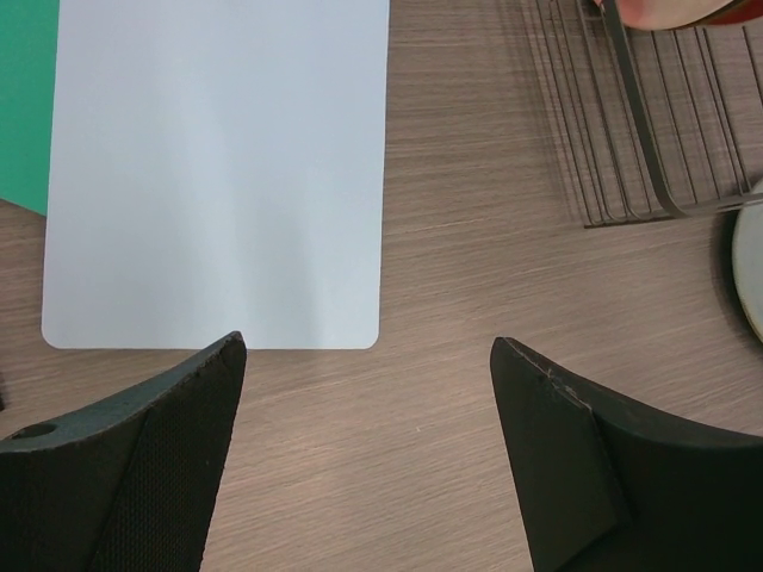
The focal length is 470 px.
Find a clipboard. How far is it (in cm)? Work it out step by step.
Pixel: (216, 167)
Edge pixels: (50, 174), (383, 174)
Apparent span = 383 - 50 = 333 px
Actual span: about 22.0 cm
Depth = focal length * actual span / apparent span = 470 * 22.0 / 333 = 31.1 cm
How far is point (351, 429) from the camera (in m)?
0.349
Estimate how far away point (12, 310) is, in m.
0.293
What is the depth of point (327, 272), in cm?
34.0
